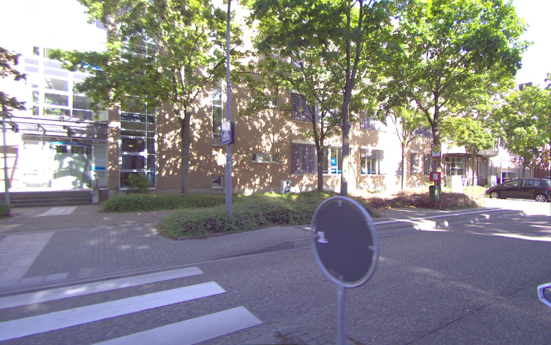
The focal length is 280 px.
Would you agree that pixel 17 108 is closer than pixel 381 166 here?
Yes

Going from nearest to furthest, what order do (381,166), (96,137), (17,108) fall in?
(17,108) → (96,137) → (381,166)

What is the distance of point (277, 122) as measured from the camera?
21.0m

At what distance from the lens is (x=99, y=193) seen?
595 inches

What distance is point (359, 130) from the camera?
84.3ft

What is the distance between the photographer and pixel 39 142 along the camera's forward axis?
57.8ft

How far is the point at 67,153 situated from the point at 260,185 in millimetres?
12183

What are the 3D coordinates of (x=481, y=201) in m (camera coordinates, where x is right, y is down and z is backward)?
(11.28, 1.43, -15.68)

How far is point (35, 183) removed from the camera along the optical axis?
58.0ft

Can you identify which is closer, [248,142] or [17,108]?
[17,108]

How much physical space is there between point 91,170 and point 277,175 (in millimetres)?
12756

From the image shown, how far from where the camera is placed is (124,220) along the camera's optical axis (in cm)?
883

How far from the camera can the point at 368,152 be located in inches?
1030

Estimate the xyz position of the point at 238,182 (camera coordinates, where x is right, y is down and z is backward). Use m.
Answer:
(-2.66, 0.52, -19.35)

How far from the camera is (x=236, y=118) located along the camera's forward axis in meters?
19.3

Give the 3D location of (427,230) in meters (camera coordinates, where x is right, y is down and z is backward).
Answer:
(4.49, 1.61, -8.48)

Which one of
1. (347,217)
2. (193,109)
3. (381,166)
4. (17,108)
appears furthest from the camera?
(381,166)

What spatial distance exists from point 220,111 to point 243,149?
9.54 feet

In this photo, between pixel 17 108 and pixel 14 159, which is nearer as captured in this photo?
pixel 17 108

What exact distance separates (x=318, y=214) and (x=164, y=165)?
35.2ft

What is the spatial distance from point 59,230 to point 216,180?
42.7ft

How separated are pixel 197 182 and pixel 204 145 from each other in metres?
2.22

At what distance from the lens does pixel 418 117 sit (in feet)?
70.0
